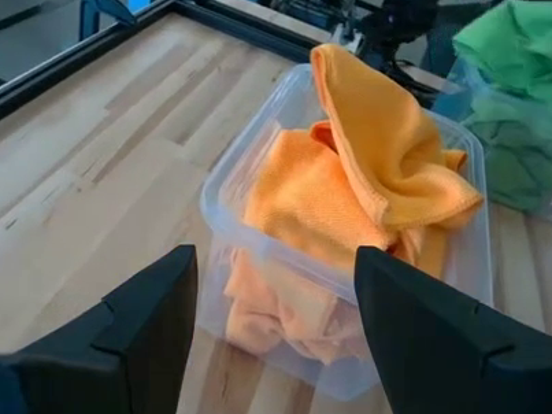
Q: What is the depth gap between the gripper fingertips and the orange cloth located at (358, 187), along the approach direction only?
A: About 0.155 m
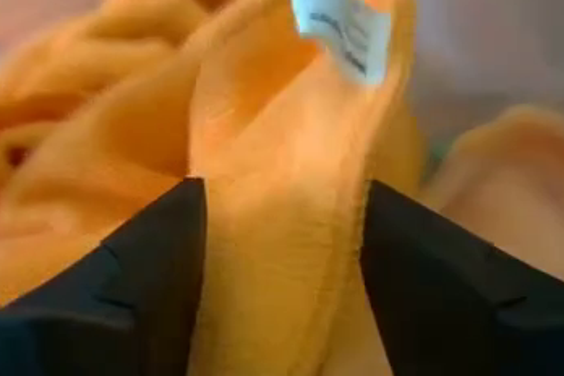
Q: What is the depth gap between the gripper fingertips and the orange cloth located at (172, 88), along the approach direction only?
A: About 0.064 m
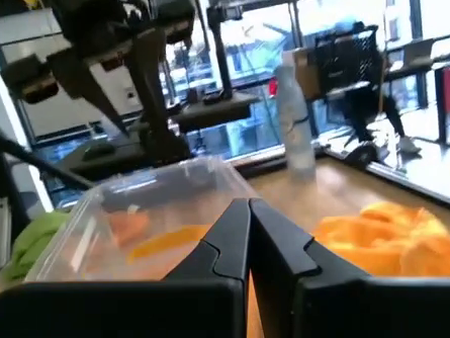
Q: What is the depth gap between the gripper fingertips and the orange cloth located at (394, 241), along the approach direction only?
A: About 0.193 m
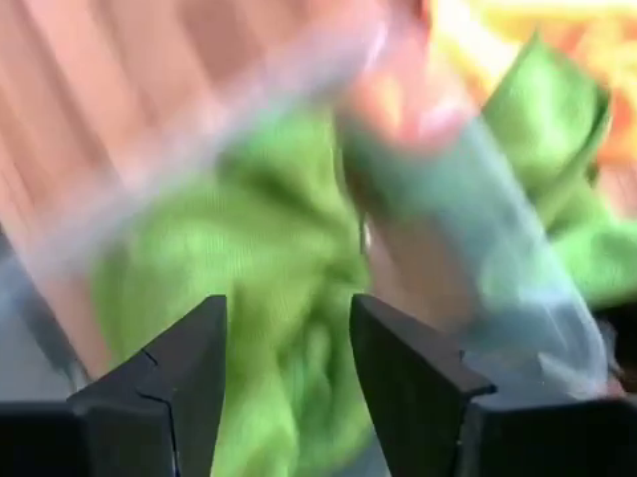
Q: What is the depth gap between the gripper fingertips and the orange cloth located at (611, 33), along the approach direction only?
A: About 0.210 m
